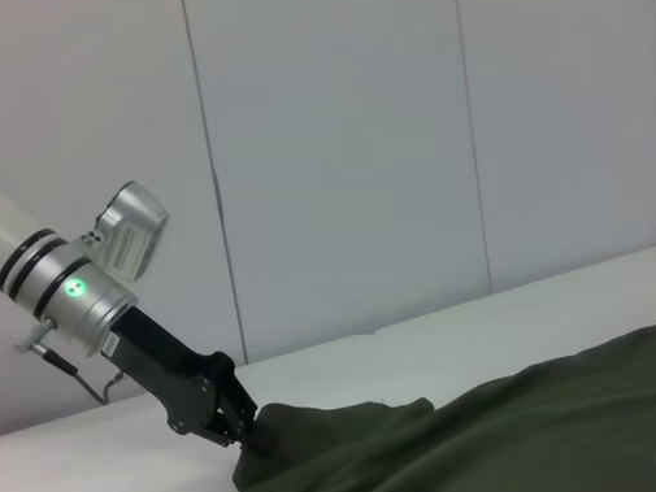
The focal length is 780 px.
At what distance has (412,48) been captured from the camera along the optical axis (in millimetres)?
1038

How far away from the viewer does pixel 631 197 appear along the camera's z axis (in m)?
1.25

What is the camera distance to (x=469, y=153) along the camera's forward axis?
109.5cm

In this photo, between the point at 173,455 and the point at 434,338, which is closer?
the point at 173,455

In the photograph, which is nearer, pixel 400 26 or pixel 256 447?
pixel 256 447

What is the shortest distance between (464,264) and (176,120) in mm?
451

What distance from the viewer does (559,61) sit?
3.801ft

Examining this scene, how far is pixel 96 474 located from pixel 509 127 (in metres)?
0.75

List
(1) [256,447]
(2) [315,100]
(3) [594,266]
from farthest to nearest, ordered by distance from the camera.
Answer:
(3) [594,266] → (2) [315,100] → (1) [256,447]

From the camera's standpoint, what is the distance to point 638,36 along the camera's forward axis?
4.032 ft

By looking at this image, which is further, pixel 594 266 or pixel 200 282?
pixel 594 266

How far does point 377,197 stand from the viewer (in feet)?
3.37

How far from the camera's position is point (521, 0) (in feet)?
3.67

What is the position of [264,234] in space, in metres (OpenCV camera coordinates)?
(-0.078, -0.014, 0.955)

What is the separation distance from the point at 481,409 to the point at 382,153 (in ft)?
1.54

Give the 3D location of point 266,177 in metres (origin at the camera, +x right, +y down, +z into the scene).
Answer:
(-0.074, -0.083, 0.952)

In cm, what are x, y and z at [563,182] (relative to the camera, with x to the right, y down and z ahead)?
(34.8, -9.4, 117.8)

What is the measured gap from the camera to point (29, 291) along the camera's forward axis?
563 millimetres

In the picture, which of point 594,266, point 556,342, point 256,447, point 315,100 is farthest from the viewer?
point 594,266

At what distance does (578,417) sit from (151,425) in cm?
39.1

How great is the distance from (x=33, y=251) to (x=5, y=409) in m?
0.33

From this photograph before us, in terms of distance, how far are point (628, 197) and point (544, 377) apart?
646 mm

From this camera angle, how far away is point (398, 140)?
103.8 centimetres
